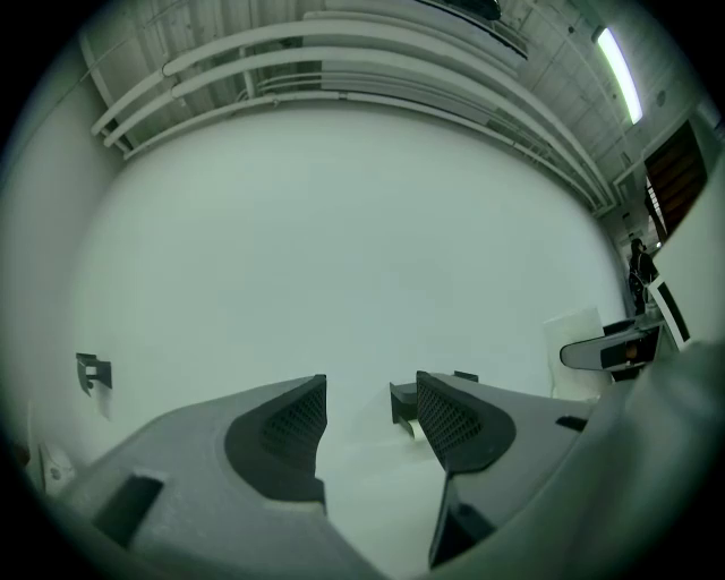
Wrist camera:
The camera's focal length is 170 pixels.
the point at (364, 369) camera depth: 360mm
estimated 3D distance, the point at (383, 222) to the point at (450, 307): 302mm
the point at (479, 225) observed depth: 536mm
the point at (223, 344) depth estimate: 328mm
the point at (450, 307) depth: 426mm
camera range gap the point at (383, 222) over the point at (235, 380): 166mm
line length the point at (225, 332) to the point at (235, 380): 115mm
